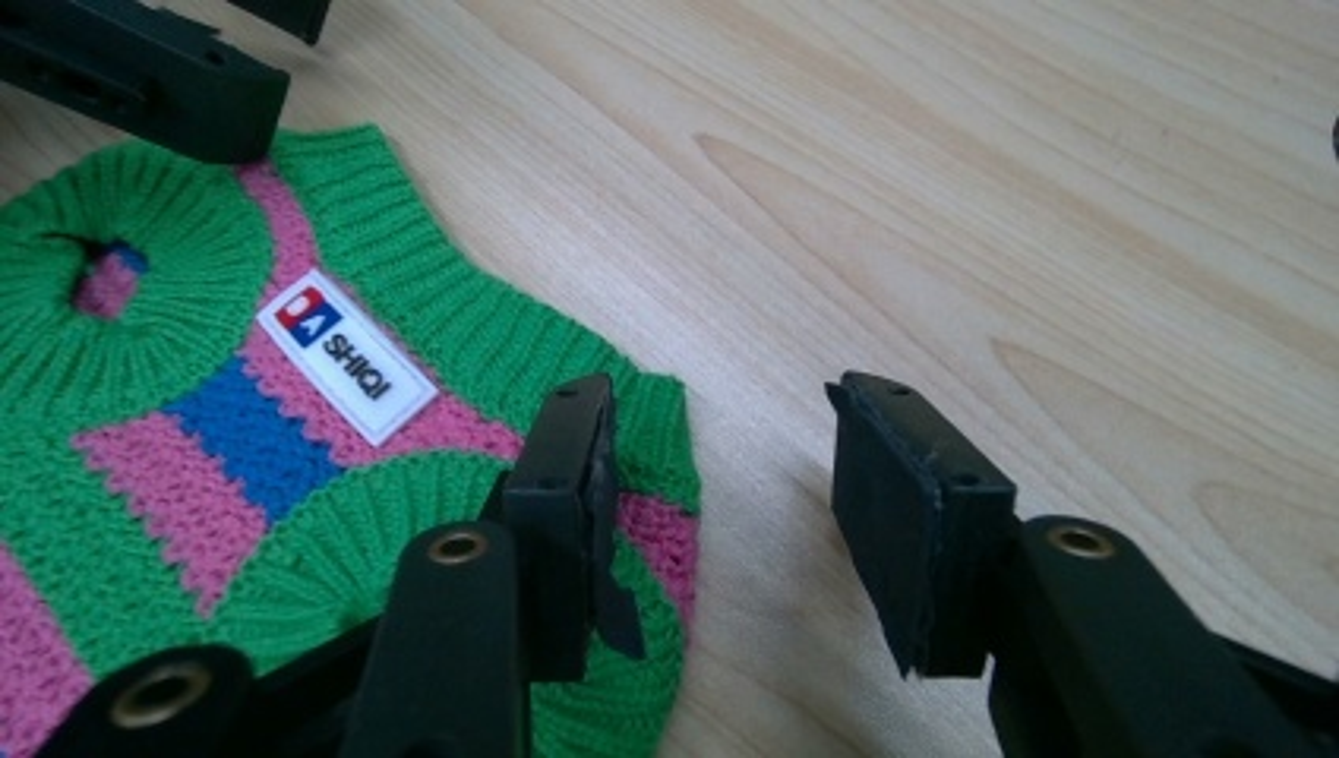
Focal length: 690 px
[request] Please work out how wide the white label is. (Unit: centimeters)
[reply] roughly 1.4 cm
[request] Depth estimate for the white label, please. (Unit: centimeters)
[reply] roughly 11.9 cm
